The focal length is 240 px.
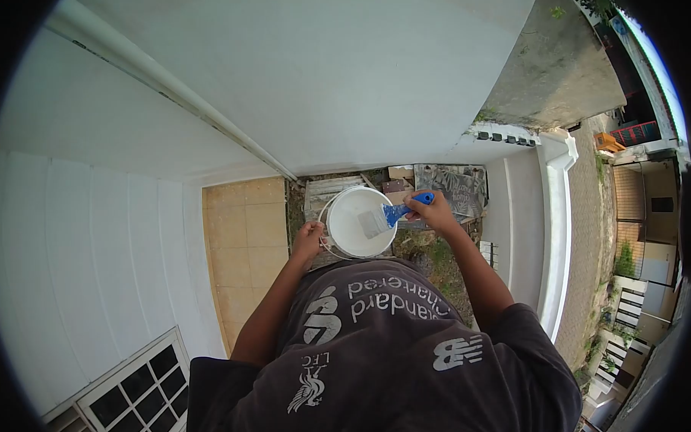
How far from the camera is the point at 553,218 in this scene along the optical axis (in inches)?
45.73

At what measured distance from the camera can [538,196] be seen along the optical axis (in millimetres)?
1313

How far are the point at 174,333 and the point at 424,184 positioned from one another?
253.8cm

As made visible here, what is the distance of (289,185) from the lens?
2.15 m

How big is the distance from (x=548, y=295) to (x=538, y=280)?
0.505ft

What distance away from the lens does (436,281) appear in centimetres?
209.9

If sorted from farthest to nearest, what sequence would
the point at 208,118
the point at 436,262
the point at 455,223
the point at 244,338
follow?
the point at 436,262
the point at 208,118
the point at 455,223
the point at 244,338

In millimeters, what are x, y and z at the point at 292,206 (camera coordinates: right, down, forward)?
(-493, -85, 2147)

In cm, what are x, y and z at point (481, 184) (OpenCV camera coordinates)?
(134.5, -32.4, 202.9)

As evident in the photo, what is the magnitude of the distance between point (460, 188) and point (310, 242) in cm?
190.2

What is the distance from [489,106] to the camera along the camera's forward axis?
38.94 inches

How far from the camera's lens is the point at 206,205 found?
2027 mm

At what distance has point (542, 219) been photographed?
1265mm

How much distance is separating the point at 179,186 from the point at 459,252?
6.733ft

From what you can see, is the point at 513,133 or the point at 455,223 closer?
the point at 455,223

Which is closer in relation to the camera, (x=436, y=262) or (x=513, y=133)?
(x=513, y=133)

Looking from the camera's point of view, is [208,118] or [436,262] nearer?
[208,118]

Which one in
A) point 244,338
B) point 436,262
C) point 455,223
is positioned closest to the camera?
point 244,338

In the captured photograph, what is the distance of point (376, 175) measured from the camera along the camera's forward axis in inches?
88.06

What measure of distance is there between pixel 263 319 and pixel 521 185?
6.766ft

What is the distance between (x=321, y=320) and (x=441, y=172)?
6.711 ft

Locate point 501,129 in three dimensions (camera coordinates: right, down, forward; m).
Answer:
(1.007, -0.566, 1.193)

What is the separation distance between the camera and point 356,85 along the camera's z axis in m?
1.07
